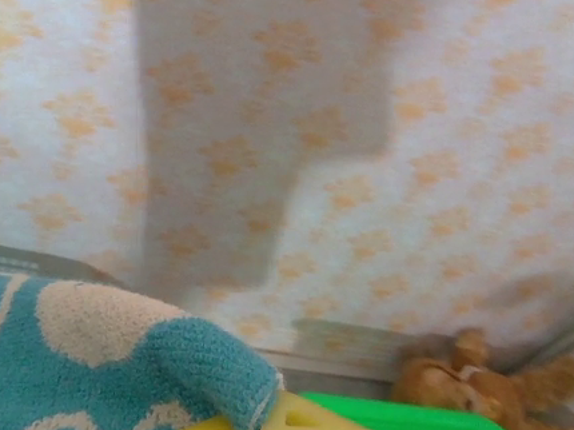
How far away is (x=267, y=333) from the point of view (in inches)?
28.78

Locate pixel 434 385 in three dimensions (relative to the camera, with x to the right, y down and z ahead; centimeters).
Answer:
(19.8, 23.0, 71.6)

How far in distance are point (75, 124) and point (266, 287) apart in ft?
1.03

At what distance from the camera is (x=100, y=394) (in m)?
0.09

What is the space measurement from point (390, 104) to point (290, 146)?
101mm

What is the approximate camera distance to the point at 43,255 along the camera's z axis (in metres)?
0.55

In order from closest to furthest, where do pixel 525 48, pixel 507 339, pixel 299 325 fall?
pixel 525 48 → pixel 299 325 → pixel 507 339

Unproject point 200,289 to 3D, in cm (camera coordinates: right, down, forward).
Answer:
(-10.6, 9.2, 63.9)

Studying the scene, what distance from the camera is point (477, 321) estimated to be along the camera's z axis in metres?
0.81

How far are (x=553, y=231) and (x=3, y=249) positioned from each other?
2.144ft

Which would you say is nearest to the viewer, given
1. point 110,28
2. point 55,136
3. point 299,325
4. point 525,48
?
point 110,28

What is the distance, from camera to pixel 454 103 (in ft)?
1.70

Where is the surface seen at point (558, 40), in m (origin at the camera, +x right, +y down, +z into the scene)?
(0.243, -0.156, 0.491)

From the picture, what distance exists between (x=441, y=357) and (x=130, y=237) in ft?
1.74

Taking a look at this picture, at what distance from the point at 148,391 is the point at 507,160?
1.858 ft

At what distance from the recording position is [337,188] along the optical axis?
0.57m

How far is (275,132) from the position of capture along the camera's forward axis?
50.3cm

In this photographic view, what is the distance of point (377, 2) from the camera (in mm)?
433

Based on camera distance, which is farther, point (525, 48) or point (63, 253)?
point (63, 253)

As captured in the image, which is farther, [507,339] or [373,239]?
[507,339]

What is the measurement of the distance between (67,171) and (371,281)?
15.69 inches

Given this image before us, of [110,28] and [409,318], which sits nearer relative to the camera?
[110,28]

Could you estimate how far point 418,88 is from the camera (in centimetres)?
49.8
